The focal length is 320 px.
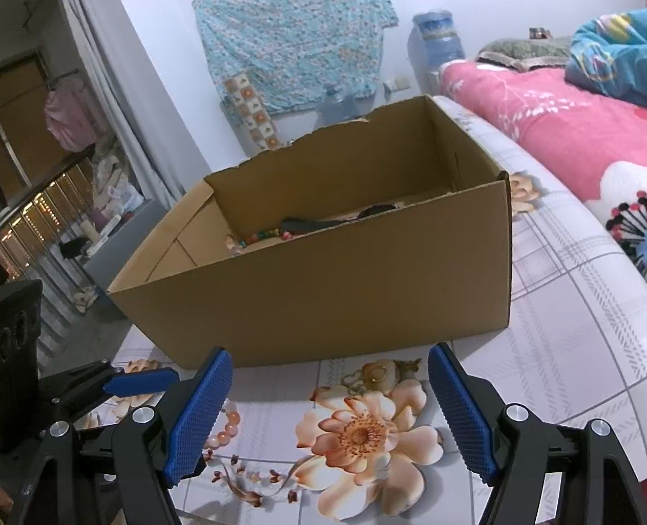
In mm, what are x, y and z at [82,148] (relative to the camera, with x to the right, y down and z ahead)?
(-2016, -963, 1931)

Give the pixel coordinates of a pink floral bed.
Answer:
(630,175)

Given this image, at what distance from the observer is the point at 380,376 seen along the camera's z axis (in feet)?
0.67

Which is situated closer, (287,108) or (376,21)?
(376,21)

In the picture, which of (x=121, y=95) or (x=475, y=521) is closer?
(x=475, y=521)

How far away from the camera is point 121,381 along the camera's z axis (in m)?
0.19

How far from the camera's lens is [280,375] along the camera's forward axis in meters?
0.24

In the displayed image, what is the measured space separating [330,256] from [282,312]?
0.06 metres

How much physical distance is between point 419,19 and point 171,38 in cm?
157.6

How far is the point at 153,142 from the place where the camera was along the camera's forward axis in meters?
1.65

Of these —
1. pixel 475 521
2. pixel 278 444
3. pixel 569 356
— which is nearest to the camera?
pixel 475 521

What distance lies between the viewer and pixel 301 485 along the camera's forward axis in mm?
161

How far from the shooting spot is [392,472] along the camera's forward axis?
0.15 metres

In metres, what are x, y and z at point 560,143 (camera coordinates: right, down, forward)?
(0.279, -0.145, 0.274)

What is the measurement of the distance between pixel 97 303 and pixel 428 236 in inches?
97.77

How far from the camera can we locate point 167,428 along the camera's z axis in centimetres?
6.9

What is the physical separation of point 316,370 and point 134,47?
2.05m

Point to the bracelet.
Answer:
[223,429]

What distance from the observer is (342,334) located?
0.21m
